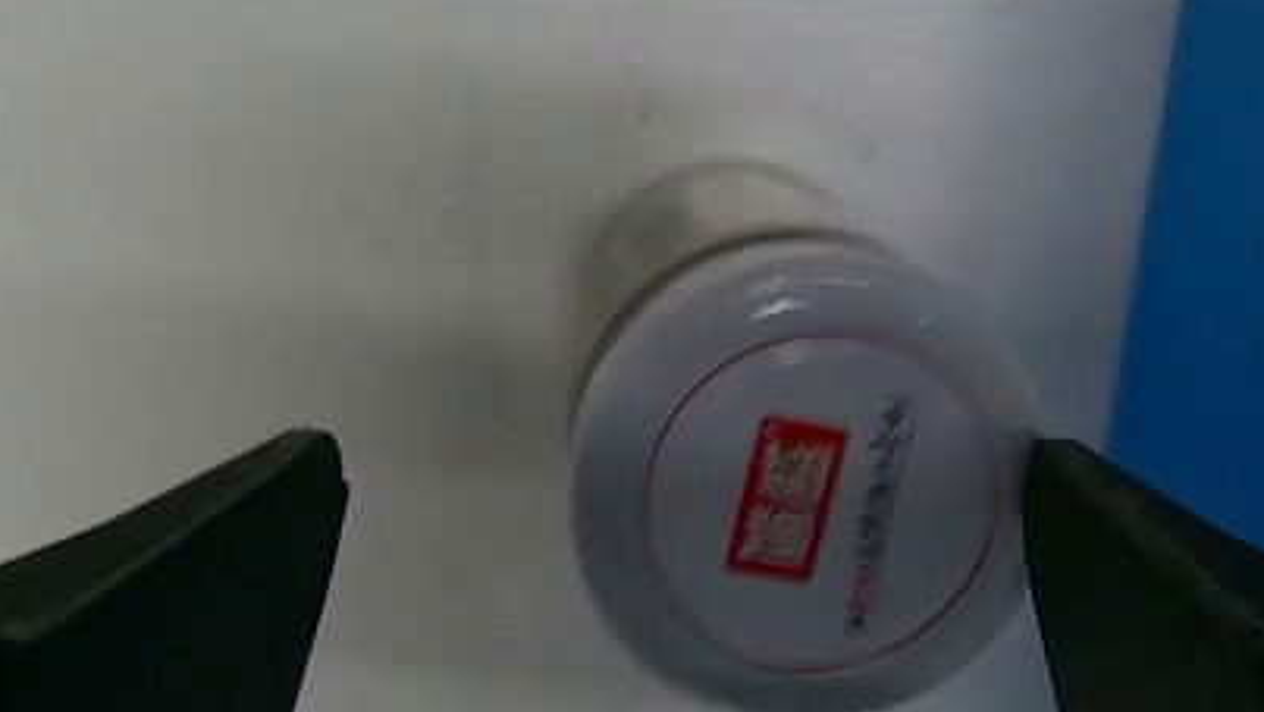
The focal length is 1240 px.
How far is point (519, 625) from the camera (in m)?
0.26
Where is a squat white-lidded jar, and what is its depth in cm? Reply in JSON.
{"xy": [801, 431], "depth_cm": 14.7}
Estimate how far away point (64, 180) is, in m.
0.23
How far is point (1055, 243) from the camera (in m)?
0.24
